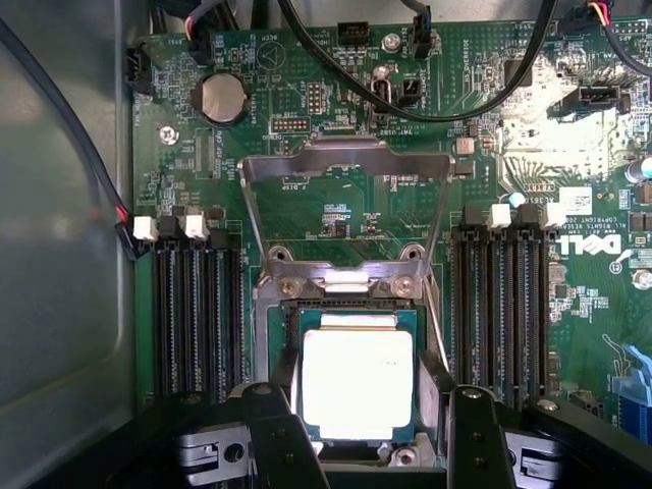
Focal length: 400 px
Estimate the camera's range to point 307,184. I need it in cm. around 16.8 centimetres
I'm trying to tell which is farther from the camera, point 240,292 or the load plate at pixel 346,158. point 240,292
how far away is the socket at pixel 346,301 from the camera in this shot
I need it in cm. around 16.1 centimetres
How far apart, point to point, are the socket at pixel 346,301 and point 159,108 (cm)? around 11.4 centimetres
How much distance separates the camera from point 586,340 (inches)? around 6.4 inches
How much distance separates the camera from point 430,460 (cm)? around 16.2 centimetres
